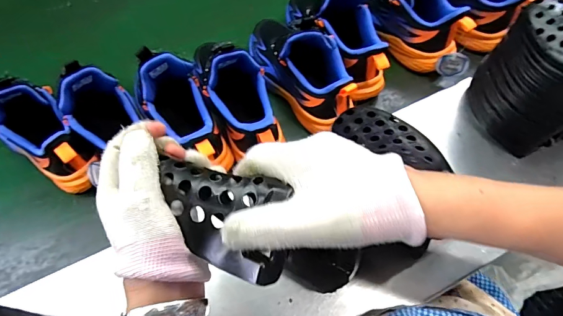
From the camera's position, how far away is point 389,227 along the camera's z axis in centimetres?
20.7

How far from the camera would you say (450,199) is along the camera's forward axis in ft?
0.676

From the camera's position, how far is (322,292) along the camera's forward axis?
432 millimetres

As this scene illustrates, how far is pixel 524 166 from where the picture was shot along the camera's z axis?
0.511 m

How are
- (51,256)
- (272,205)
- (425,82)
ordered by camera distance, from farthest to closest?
1. (425,82)
2. (51,256)
3. (272,205)

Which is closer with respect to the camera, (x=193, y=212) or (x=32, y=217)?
(x=193, y=212)

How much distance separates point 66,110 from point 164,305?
326mm

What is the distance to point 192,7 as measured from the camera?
3.029 ft

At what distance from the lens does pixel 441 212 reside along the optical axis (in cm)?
20.5

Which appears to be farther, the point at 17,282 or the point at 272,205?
the point at 17,282

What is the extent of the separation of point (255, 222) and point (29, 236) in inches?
17.71

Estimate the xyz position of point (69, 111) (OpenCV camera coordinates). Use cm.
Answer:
(-27.1, -6.0, 46.0)

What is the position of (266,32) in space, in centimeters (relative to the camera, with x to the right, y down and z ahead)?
(-2.4, -20.5, 58.8)

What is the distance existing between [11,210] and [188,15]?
0.614 metres

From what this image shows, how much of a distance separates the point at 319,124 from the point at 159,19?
584 millimetres

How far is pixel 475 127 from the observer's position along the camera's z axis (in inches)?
21.56

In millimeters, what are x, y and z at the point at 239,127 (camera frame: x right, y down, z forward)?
(-55, -39, 465)

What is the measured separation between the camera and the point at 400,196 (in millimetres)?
207

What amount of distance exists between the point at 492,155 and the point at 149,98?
47.8cm

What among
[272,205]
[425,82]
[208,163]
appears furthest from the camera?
[425,82]

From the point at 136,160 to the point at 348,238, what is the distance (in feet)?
0.483

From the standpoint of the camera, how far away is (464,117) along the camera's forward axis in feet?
1.820

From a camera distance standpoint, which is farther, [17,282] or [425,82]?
[425,82]
